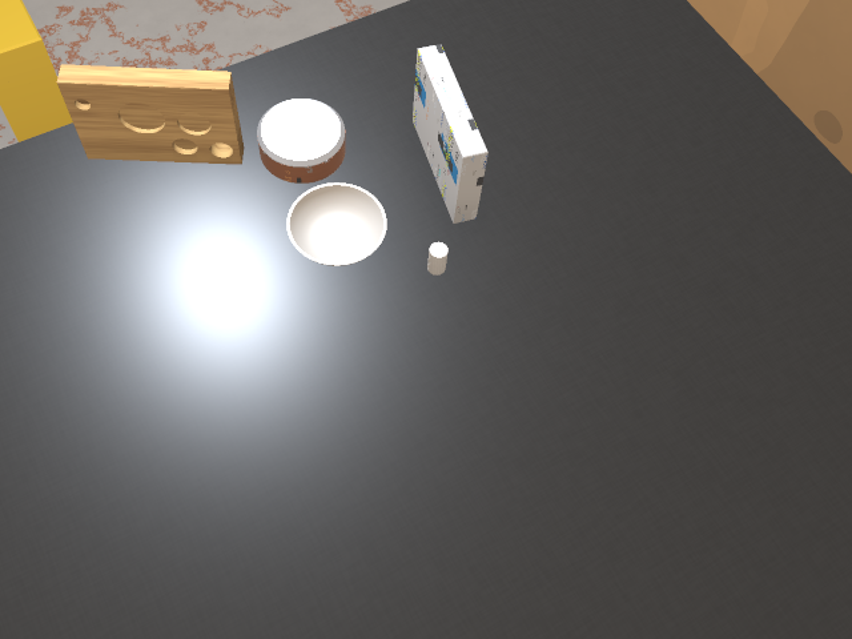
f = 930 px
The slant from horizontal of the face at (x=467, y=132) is 0°.
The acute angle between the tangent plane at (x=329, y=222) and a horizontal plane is 1°.
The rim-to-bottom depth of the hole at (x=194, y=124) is 0.004 m.
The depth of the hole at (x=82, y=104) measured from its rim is 0.006 m.
